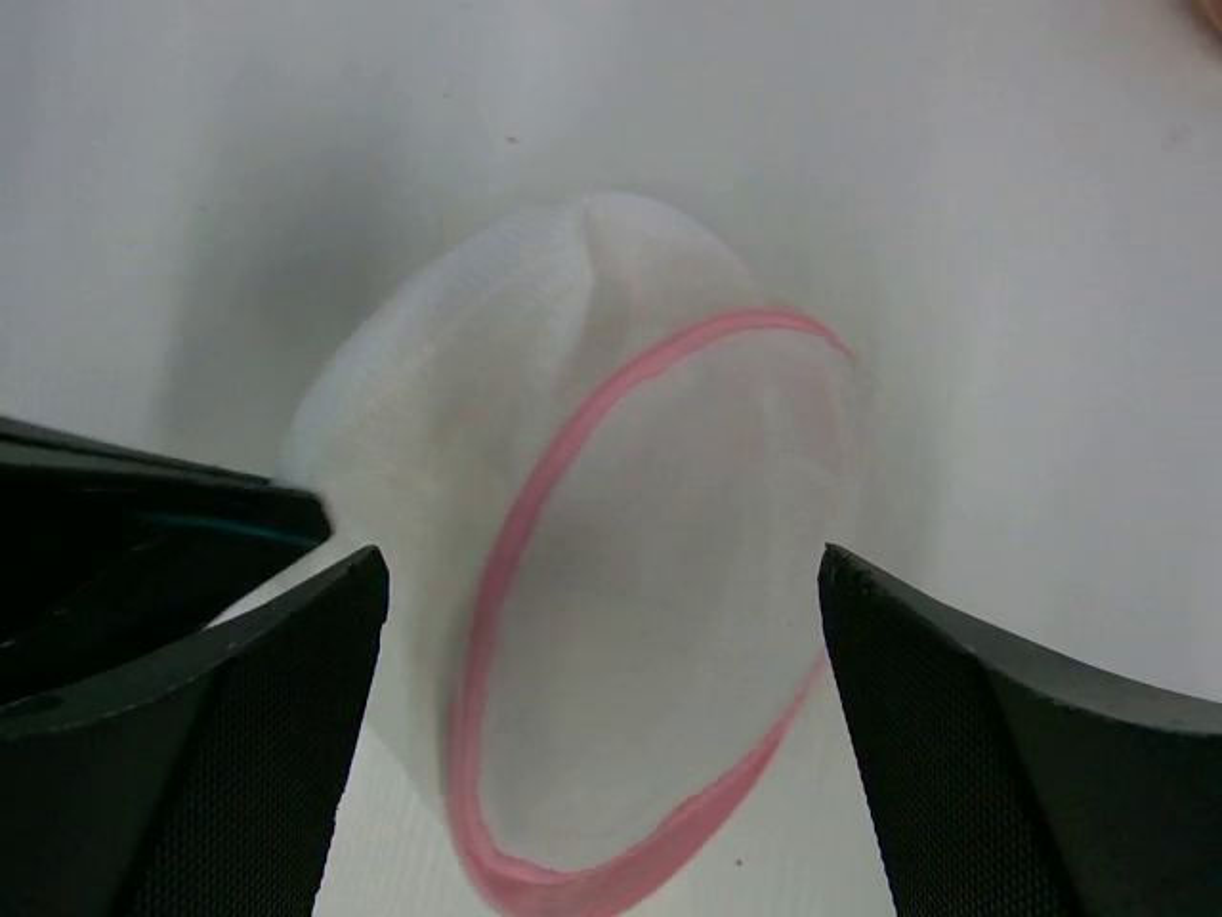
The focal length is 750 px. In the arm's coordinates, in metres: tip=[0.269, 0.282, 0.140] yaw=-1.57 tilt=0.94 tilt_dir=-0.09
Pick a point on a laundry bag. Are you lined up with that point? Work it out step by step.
Laundry bag: at (573, 346)
Where the gripper would land if lowered straight down: (561, 540)
Error right in the picture ≈ 0.005 m
Error up in the picture ≈ 0.071 m
Picture right, in the arm's axes = (cos(yaw), sin(yaw)) = (cos(-1.57), sin(-1.57)) = (0.001, -1.000)
Picture up, in the arm's axes = (-sin(yaw), cos(yaw)) = (1.000, 0.001)
Move = error right × picture right + error up × picture up = 0.005 × (0.001, -1.000) + 0.071 × (1.000, 0.001) = (0.071, -0.005) m
Target = tip + move = (0.269, 0.282) + (0.071, -0.005) = (0.340, 0.277) m
Distance to move = √(0.071² + (-0.005)²) = 0.071 m
Lined up (within 0.02 m)? 0.071 ≥ 0.02, so no
